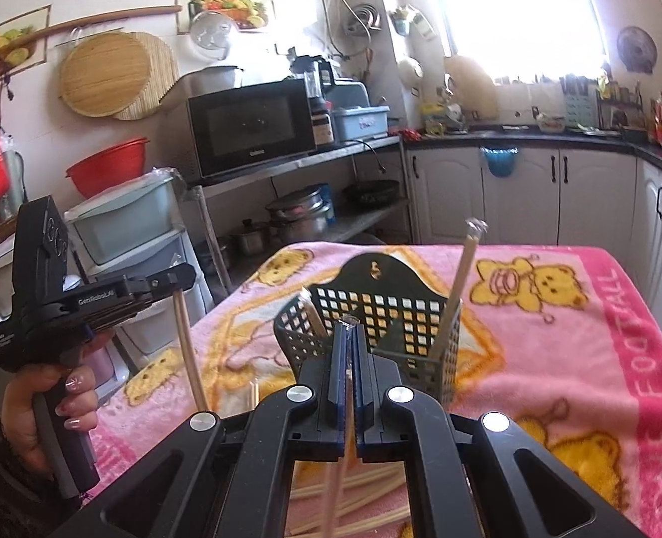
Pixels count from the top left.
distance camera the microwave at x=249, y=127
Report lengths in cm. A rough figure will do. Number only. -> 86
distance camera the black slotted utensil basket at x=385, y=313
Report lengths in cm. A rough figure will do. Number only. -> 32
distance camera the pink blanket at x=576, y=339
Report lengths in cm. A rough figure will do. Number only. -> 30
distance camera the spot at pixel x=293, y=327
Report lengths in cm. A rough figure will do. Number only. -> 34
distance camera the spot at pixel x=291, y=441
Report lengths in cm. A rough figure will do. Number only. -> 7
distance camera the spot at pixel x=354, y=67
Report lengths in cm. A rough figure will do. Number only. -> 167
